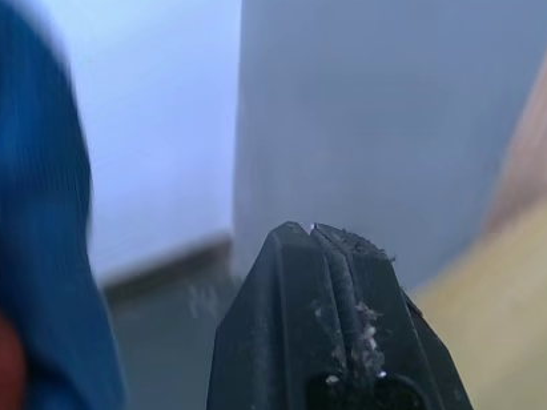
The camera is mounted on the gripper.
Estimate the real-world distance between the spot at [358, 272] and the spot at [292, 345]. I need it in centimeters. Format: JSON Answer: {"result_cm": 1.7}
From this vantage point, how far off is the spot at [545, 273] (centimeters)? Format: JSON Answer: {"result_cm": 33.3}
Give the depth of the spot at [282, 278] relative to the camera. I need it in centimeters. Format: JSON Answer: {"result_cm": 7.1}
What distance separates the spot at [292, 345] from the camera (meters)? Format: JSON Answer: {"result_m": 0.064}
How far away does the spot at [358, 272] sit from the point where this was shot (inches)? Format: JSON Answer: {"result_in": 3.0}
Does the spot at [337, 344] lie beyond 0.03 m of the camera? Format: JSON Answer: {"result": true}
